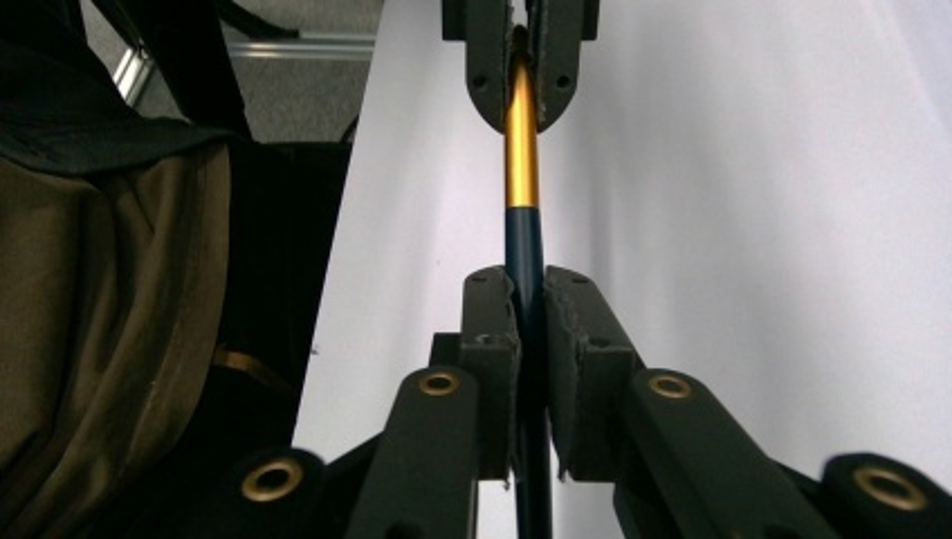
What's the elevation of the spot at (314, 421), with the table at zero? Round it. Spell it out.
Zero centimetres
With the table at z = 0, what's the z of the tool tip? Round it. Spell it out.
Seven centimetres
